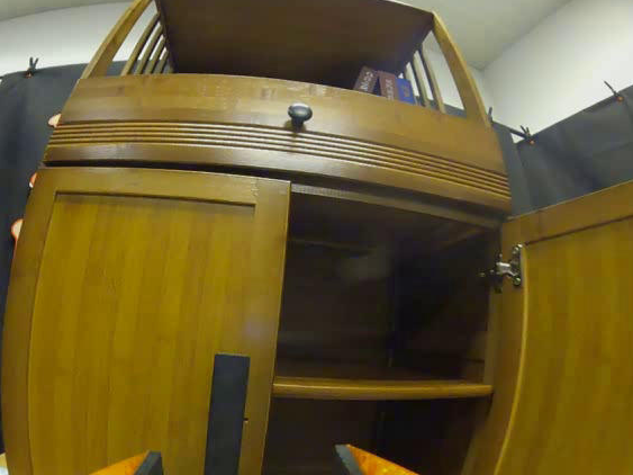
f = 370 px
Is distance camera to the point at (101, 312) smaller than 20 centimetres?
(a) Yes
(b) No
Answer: (b)
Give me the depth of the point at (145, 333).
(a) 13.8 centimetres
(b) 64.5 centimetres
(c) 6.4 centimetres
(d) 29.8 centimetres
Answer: (d)
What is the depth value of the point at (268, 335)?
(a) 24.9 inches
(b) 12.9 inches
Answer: (b)
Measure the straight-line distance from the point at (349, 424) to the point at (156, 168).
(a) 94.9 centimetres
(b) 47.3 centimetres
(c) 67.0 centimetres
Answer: (c)
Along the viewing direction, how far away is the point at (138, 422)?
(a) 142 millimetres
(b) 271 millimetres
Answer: (b)
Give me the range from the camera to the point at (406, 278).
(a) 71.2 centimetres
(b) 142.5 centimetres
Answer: (a)
